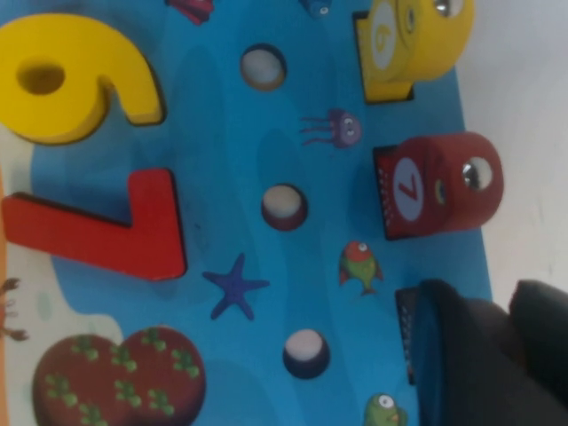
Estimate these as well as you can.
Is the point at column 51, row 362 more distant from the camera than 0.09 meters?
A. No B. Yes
B
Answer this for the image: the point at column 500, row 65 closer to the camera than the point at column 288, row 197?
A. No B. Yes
A
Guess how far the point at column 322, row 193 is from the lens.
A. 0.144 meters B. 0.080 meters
A
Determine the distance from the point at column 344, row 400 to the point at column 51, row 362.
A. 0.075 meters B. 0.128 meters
A
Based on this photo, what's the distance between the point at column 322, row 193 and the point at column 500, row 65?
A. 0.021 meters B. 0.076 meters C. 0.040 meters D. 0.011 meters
B
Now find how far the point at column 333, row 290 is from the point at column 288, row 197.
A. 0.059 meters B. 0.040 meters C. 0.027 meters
C
